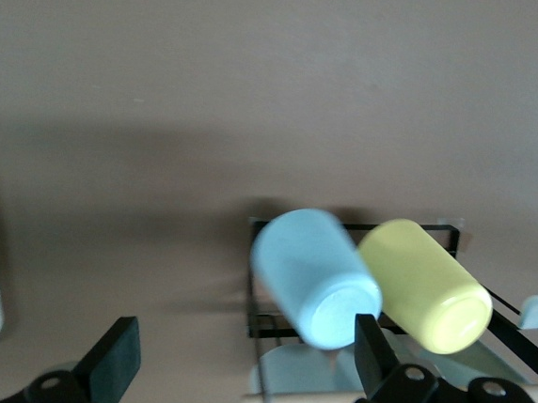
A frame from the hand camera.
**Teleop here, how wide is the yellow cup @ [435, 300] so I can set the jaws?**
69 millimeters

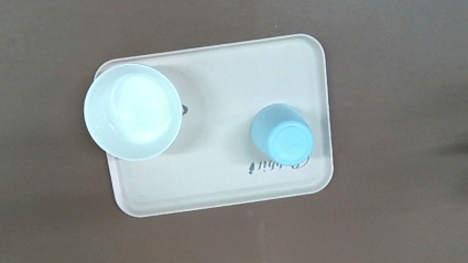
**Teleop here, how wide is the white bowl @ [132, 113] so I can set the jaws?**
118 millimeters

